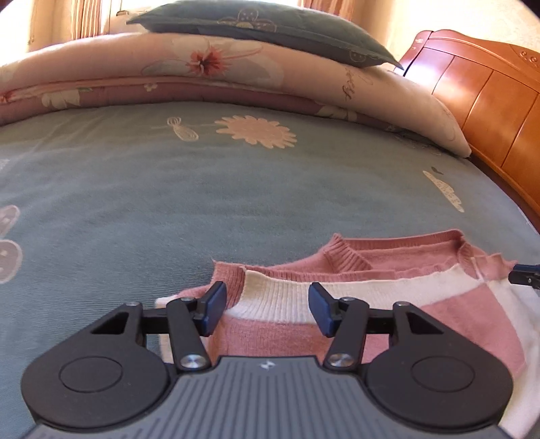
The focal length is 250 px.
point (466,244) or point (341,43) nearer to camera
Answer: point (466,244)
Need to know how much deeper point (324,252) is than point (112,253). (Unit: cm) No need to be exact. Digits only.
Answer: 4
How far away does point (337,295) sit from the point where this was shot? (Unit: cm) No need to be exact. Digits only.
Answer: 18
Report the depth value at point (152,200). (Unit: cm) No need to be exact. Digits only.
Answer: 24
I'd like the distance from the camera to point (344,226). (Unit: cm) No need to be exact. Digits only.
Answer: 27
